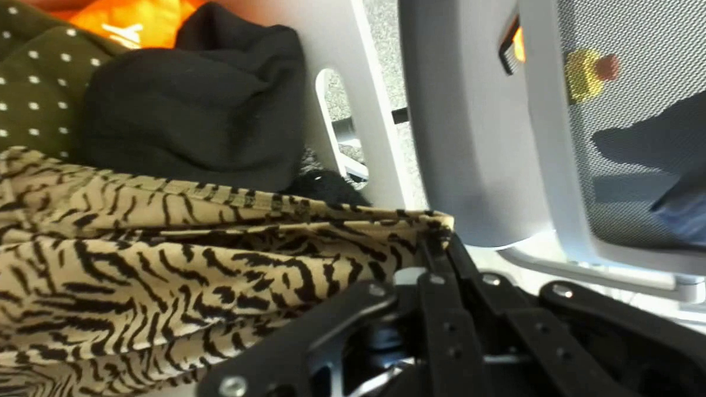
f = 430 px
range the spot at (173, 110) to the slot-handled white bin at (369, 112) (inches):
5
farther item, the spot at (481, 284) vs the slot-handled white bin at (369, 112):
slot-handled white bin at (369, 112)
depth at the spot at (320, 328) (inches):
4
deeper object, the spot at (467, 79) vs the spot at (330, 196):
spot at (467, 79)
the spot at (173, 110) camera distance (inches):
11
